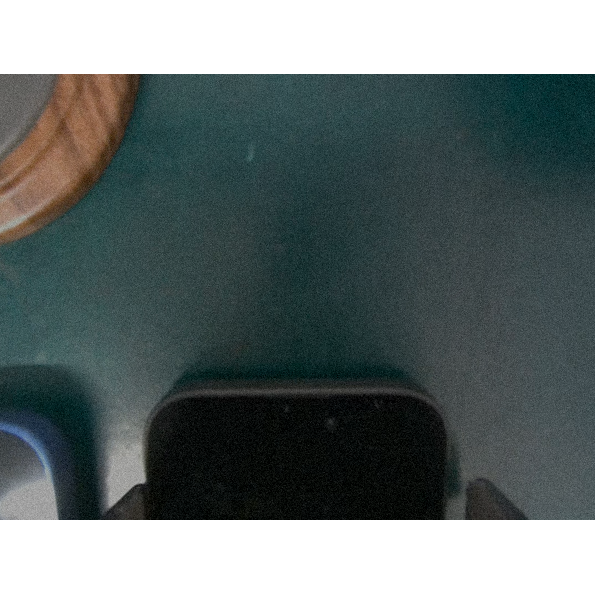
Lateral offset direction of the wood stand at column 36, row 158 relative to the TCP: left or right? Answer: Left
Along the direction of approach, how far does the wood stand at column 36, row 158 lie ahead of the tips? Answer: 24 mm
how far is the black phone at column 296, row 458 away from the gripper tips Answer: 15 mm
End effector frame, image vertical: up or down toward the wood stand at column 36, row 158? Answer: Up
